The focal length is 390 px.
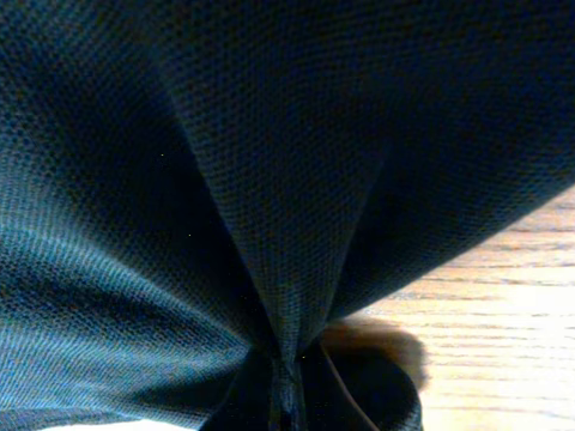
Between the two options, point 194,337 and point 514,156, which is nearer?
point 514,156

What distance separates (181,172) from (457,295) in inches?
2.57

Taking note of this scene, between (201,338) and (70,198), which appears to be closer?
(70,198)

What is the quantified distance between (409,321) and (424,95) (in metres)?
0.056

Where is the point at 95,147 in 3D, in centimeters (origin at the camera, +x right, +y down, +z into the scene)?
(-3.5, -1.2, 7.0)

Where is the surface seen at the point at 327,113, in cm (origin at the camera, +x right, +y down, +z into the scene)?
(0.7, -1.7, 6.4)

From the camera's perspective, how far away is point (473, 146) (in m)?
0.067

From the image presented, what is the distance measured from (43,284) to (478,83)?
0.099 m

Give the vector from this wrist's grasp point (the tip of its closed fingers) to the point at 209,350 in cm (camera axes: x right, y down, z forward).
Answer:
(-1.9, 0.1, 0.6)

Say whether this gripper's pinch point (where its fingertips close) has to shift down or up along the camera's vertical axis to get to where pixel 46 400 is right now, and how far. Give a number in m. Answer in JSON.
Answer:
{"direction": "down", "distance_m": 0.024}

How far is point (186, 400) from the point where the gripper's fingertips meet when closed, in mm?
45

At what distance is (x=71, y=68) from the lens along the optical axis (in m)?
0.062

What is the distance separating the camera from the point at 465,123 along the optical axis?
0.213 ft

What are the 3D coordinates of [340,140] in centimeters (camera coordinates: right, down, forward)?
(0.9, -1.3, 6.7)

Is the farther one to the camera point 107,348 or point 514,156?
point 107,348

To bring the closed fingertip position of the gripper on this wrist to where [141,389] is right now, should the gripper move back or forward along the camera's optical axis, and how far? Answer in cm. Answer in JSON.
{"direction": "forward", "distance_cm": 2.5}

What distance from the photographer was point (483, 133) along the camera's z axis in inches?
2.57

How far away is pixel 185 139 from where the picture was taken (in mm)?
73

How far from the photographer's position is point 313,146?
0.220ft

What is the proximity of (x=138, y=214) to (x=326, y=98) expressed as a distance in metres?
0.043

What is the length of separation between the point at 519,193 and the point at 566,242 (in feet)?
0.059

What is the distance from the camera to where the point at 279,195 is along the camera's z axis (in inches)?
2.79

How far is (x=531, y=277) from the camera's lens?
3.27 inches

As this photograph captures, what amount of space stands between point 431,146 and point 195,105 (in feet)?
0.135

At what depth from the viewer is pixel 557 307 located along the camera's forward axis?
90 mm
